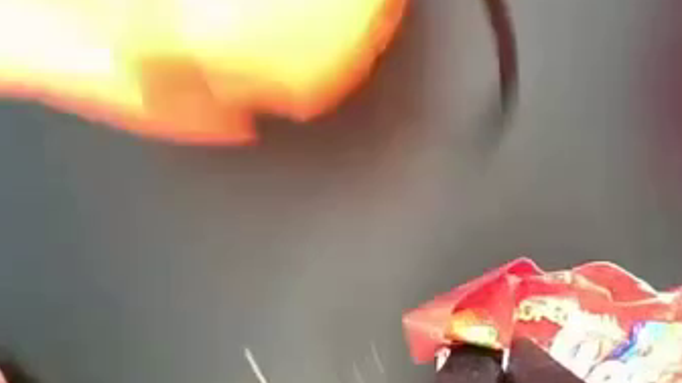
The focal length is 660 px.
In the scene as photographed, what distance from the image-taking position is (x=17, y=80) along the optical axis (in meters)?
0.15

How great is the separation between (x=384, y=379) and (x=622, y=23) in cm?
17.1

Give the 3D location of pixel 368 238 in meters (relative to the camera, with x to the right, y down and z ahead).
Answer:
(0.011, 0.019, 0.263)

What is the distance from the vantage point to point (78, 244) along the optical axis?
281 millimetres

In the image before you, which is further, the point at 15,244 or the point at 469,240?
the point at 15,244

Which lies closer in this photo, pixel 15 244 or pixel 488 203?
pixel 488 203

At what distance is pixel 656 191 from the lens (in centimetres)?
24.9

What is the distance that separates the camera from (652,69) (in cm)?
25.5

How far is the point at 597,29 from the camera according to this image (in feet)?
0.85

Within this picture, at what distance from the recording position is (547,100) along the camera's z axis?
0.26m

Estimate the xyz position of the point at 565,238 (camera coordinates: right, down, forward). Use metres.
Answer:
(0.089, 0.018, 0.252)

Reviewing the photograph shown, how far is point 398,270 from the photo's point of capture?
10.24 inches

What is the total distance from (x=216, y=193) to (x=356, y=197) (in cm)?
5.7

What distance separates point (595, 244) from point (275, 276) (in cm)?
12.9

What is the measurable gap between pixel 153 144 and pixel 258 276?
0.07 metres

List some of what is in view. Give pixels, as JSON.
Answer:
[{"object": "red-wrapped candy", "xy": [616, 327]}]

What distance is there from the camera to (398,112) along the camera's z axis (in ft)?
0.88
